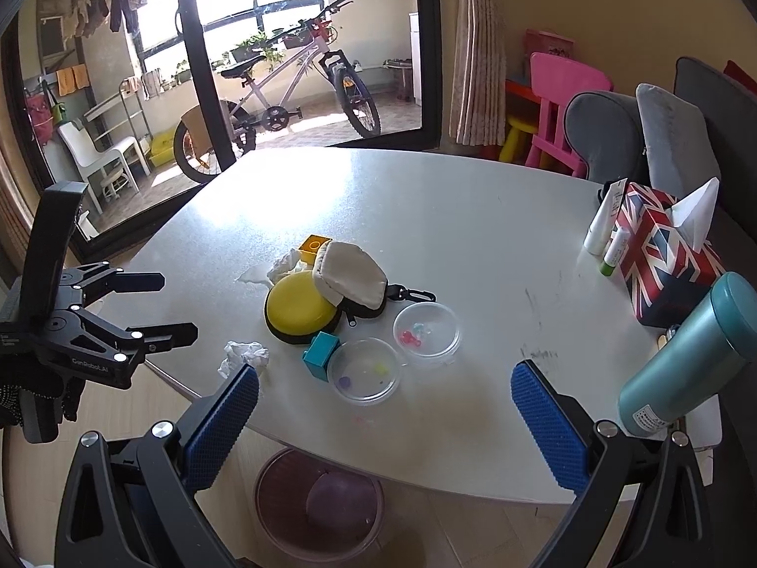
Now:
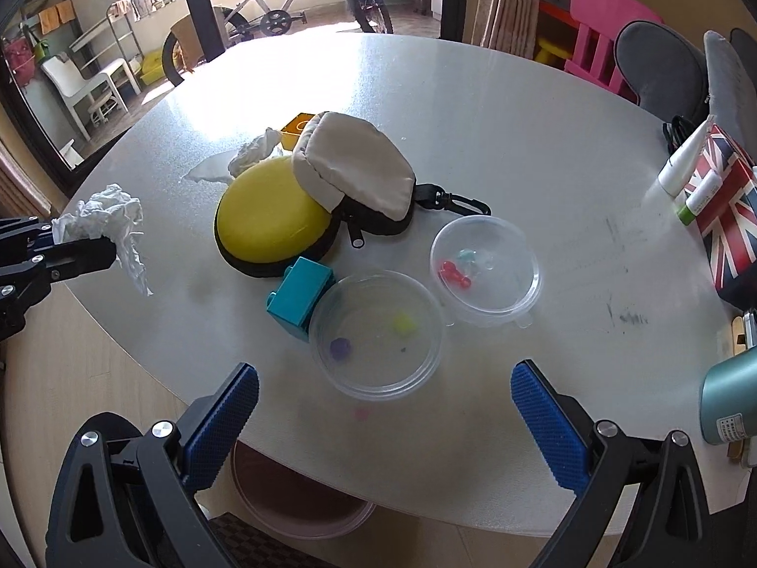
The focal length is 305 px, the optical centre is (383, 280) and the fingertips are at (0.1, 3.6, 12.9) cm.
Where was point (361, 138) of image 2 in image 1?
[353, 259]
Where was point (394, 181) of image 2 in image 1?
[373, 285]
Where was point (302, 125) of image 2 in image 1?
[313, 246]
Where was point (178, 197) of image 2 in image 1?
[226, 291]
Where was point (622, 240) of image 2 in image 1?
[539, 303]
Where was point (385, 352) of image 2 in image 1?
[370, 383]
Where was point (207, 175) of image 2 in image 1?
[252, 278]
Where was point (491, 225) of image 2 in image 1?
[433, 307]
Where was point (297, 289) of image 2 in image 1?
[319, 349]
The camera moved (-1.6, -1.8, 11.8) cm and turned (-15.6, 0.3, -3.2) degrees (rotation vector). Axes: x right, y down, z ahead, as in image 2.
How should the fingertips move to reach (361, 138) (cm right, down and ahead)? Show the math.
In image 1: (353, 259)
Lens distortion: too large to triangulate
Estimated depth ≈ 17.3 cm
Right of the camera ≈ -1.3 cm
Down from the camera ≈ -8.7 cm
From the fingertips = (right, down, depth) − fingertips = (-1.3, -8.7, 17.3) − (0.1, 3.6, 12.9) = (-1.4, -12.3, 4.4) cm
Would the fingertips close on that exact spot? no
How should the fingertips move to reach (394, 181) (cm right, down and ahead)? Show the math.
In image 1: (373, 285)
Lens distortion: small
With the camera's turn undone = (373, 285) rotated by (15.6, -0.3, 3.2) degrees = (373, 200)
Shift in x = 373 − 394 = -21 px
Pixels from centre = 373 − 383 = -10 px
Depth = (focal length × move right − pixels from centre × move ahead) / shift = (305 × (-1.6) − (-10) × 11.8) / (-21) = (-488 − (-118)) / (-21) = -370 / (-21) = 17.6 cm
Right of the camera ≈ 0.7 cm
Down from the camera ≈ -5.9 cm
From the fingertips = (right, down, depth) − fingertips = (0.7, -5.9, 17.6) − (0.1, 3.6, 12.9) = (0.6, -9.5, 4.7) cm
Would the fingertips close on that exact spot? no
